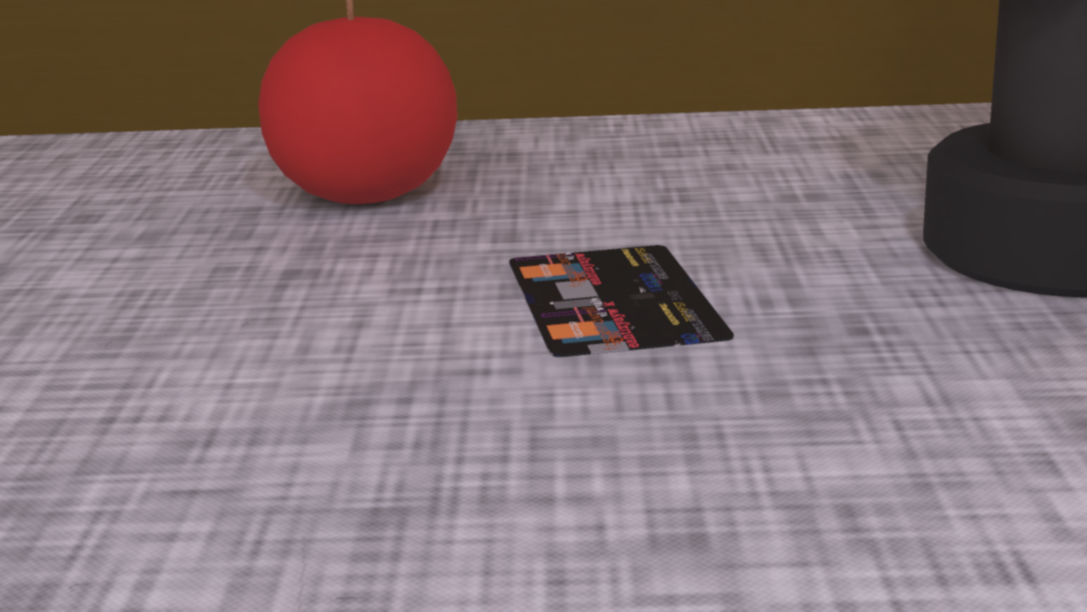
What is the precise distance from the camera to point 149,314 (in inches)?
18.03

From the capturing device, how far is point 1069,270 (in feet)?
1.43

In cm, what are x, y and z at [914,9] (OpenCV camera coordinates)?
(24.0, -19.2, 95.3)

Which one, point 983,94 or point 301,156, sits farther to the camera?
point 983,94

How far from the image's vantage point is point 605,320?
437mm

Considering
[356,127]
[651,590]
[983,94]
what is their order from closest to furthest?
[651,590] → [356,127] → [983,94]

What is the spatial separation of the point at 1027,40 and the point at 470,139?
0.884ft

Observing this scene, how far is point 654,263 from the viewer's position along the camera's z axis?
0.48m

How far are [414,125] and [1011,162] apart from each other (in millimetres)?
206

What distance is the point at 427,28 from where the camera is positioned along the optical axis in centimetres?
95.9

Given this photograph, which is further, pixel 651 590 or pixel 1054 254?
pixel 1054 254

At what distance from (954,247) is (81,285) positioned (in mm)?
283

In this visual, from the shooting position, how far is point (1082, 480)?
0.34 metres

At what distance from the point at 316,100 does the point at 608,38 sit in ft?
1.54

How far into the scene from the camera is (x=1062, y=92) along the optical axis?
1.437 ft

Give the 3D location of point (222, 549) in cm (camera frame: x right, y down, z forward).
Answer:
(-7.0, 5.3, 32.1)

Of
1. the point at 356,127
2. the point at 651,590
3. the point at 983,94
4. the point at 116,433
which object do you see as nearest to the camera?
the point at 651,590

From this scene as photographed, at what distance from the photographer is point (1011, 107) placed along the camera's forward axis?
0.45m

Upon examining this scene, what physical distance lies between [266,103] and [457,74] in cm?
44.3

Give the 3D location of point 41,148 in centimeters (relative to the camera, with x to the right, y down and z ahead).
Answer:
(-22.5, -7.1, 65.7)

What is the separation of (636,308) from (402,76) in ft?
0.46

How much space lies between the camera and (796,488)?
33.8 cm

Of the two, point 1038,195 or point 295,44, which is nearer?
point 1038,195
